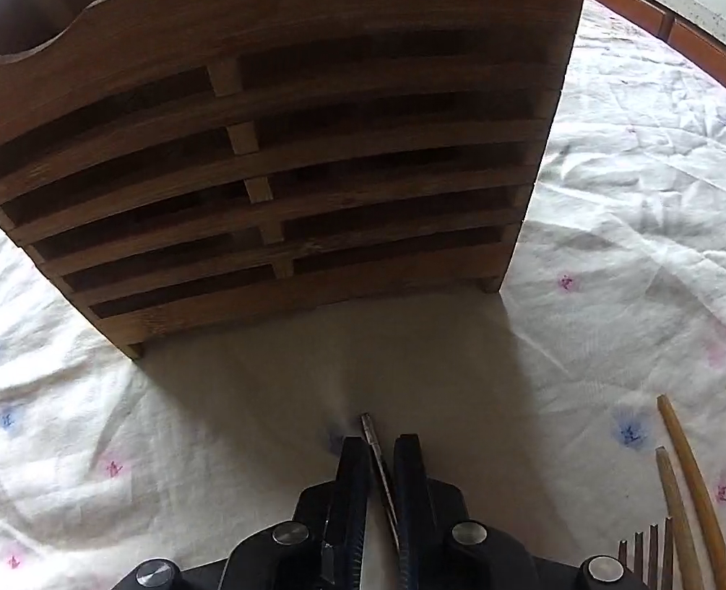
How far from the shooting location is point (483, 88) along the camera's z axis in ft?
0.291

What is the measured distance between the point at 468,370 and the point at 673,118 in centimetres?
23.6

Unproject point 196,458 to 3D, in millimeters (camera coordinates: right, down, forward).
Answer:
(-52, 50, 125)

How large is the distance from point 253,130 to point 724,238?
21.3 cm

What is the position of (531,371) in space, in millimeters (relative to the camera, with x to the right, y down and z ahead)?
(54, 24, 136)

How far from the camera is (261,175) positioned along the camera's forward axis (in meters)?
0.099

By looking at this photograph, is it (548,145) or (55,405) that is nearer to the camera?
(55,405)

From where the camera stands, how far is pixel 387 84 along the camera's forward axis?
0.085 meters

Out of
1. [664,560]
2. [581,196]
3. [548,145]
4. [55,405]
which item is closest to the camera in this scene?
[664,560]

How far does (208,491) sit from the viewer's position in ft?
0.389

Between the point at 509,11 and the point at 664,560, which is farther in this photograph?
the point at 664,560

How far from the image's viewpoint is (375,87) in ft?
0.280

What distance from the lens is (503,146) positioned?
105mm

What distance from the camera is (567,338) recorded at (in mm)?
142

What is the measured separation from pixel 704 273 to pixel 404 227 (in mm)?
141

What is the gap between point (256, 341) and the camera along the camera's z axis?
14.7cm

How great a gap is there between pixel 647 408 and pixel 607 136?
154mm

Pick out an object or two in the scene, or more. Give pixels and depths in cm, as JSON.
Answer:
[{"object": "slim dark metal chopstick", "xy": [369, 429], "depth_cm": 12.7}, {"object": "brown slatted wooden utensil holder", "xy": [268, 151], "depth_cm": 9.4}]
